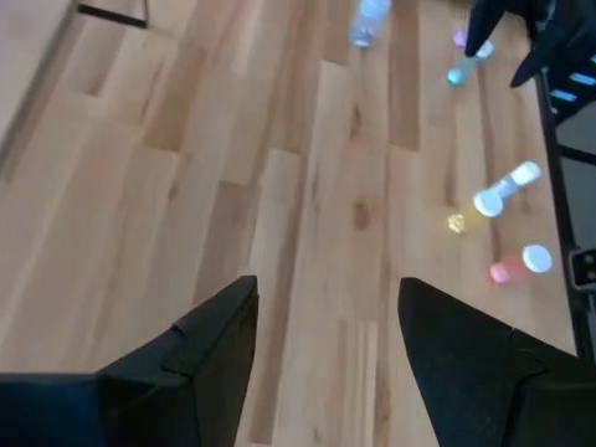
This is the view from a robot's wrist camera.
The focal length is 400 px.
How far ahead along the tool axis is the white cap at pixel [488, 203] from the TCP?
a: 57.5 centimeters b: 28.6 centimeters c: 7.0 centimeters d: 14.2 centimeters
-> b
Left of the end effector or right of it, where's the white cap at pixel [488, 203]?
a: right b: left
-> a
